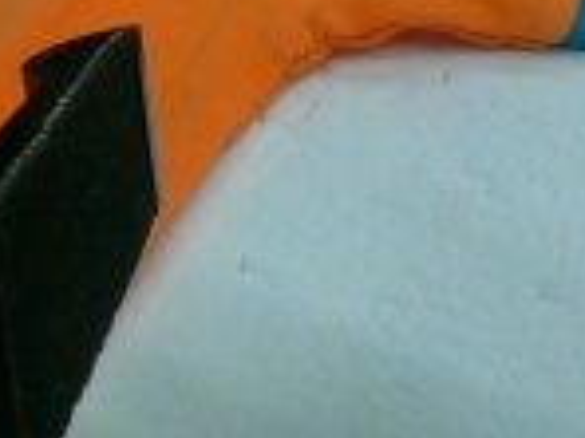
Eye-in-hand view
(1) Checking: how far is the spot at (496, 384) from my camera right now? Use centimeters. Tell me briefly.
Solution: The distance between the lens and the spot at (496, 384) is 13.8 centimeters.
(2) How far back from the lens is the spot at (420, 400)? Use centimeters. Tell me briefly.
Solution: The spot at (420, 400) appears at a camera distance of 13.8 centimeters.
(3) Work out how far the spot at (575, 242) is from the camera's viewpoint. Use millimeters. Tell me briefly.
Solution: The depth of the spot at (575, 242) is 154 millimeters.
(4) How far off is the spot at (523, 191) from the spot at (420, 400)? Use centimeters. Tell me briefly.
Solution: A string stretched from the spot at (420, 400) to the spot at (523, 191) would measure 4.9 centimeters.
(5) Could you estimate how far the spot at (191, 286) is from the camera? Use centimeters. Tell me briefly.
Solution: The distance between the lens and the spot at (191, 286) is 15.6 centimeters.
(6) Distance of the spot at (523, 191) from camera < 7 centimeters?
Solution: no
